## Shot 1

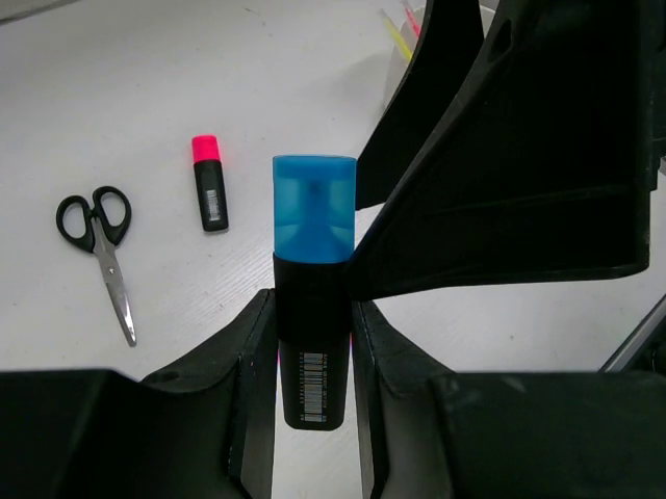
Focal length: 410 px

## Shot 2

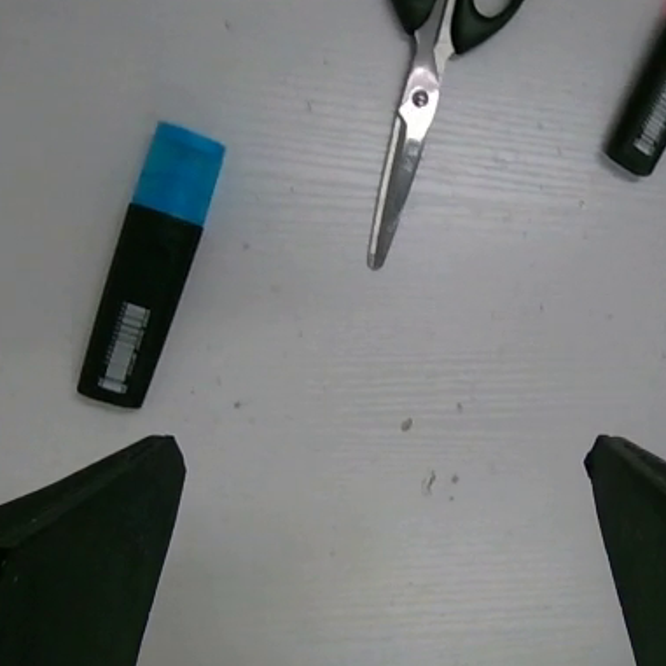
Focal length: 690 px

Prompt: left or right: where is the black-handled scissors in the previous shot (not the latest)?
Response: left

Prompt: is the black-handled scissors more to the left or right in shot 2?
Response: right

